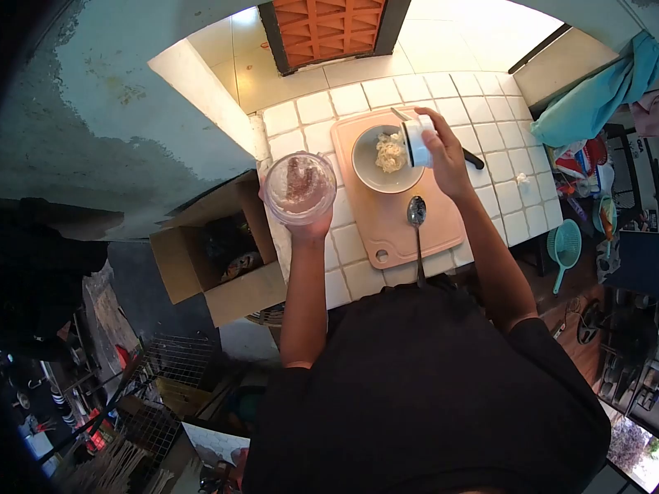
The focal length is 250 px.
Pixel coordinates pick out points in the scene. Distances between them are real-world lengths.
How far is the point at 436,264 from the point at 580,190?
2.228 ft

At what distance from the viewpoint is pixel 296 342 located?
0.389m

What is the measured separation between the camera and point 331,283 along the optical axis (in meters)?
0.553

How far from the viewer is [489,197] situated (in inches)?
20.54

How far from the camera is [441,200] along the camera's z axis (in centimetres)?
51.2

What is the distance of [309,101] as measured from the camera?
0.533 metres

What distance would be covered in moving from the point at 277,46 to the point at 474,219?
1439 mm

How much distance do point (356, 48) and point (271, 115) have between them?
4.151ft

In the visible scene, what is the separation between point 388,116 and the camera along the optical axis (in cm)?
51.2

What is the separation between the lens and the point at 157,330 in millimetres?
1543

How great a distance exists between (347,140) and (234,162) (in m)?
0.272

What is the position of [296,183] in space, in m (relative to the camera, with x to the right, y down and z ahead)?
(-0.055, -0.104, 0.411)

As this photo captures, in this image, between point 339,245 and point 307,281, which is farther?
point 339,245

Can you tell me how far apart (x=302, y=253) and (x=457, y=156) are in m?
0.287

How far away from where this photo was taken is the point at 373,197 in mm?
531

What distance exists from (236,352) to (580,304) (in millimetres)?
2964

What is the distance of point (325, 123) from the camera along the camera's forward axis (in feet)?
1.753

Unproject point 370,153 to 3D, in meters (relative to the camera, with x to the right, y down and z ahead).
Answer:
(0.084, -0.199, 0.504)

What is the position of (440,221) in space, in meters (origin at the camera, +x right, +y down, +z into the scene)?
(0.241, -0.056, 0.517)
